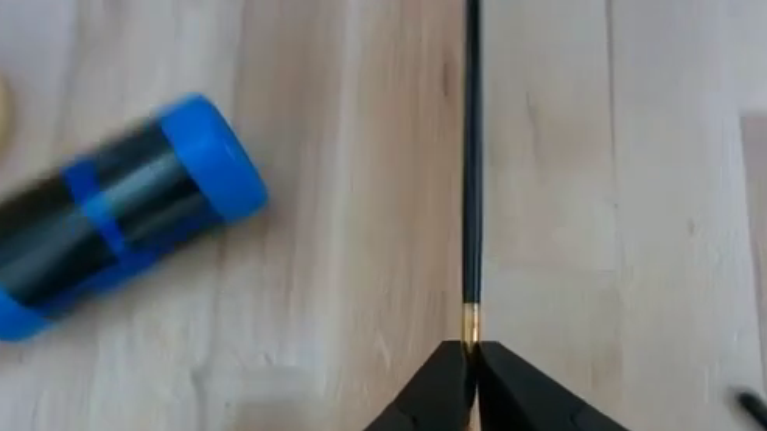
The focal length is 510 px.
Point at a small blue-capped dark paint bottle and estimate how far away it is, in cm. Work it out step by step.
Pixel: (61, 240)
Opposite edges: (41, 180), (103, 292)
Apparent size = √((103 − 41)² + (292 − 180)²) = 128 px
Physical size ≈ 3.1 cm
Distance = focal length × physical size ÷ apparent size = 510 × 3.1 ÷ 128 = 12.4 cm
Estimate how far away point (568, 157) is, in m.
0.160
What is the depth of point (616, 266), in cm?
15.4
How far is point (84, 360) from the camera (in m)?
0.144
